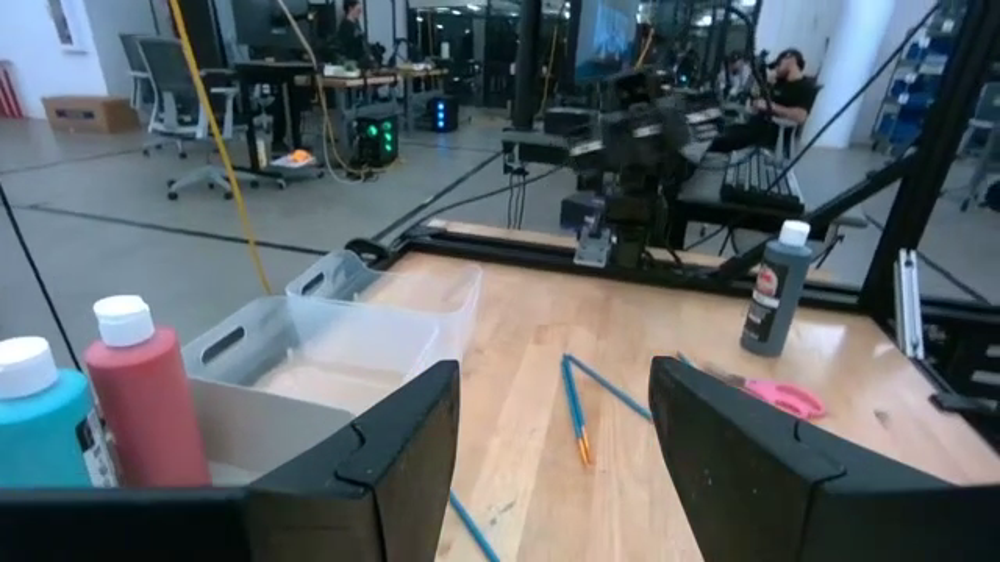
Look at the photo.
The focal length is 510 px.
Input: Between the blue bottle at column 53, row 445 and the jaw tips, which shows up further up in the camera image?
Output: the jaw tips
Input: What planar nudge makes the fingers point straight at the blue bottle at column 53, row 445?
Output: left by 0.255 m, down by 0.119 m
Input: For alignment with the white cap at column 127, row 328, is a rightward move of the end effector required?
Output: no
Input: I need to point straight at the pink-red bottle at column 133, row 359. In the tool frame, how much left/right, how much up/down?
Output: left by 0.241 m, down by 0.094 m
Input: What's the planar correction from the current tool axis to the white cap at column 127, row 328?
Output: left by 0.244 m, down by 0.075 m
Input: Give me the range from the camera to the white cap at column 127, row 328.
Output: around 0.310 m
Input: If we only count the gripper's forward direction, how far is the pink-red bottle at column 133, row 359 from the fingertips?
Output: around 0.179 m
